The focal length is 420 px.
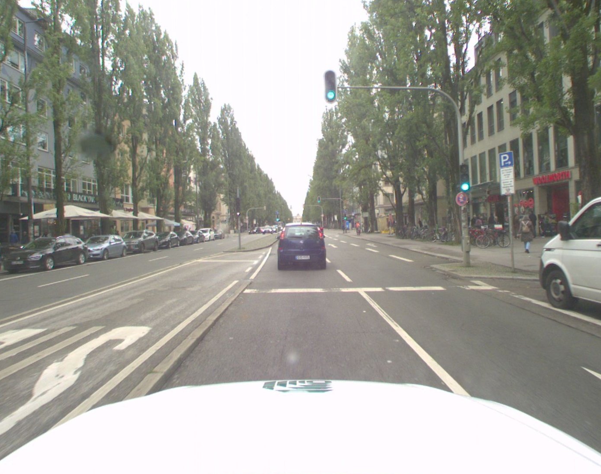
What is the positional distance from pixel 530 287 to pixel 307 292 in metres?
5.20

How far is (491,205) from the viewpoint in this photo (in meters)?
36.6

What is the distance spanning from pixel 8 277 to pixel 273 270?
431 inches

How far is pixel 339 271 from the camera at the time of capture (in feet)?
44.0

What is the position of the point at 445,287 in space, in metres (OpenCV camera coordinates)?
(3.31, 1.13, 9.81)

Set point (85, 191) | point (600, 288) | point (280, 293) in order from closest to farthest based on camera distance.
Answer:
point (600, 288), point (280, 293), point (85, 191)

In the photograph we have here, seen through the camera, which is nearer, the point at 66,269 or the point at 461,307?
the point at 461,307

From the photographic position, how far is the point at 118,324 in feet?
20.6

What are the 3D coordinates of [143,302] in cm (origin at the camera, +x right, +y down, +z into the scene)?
(-310, 126, 827)

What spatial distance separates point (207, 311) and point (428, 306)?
12.8ft

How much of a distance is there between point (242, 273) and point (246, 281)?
6.99ft

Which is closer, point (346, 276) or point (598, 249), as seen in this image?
point (598, 249)

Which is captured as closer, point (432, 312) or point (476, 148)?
point (432, 312)

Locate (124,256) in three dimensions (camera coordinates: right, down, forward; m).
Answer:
(-10.93, 1.16, 25.93)

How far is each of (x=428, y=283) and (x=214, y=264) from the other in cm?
869

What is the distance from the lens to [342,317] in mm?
6934

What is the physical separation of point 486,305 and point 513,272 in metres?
4.68

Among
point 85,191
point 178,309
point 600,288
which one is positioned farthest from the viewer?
point 85,191

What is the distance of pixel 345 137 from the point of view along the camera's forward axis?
64418 mm

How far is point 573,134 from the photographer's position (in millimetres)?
14459

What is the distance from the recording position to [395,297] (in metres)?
8.80

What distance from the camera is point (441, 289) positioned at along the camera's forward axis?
31.6ft

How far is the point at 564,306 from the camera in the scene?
24.2 ft
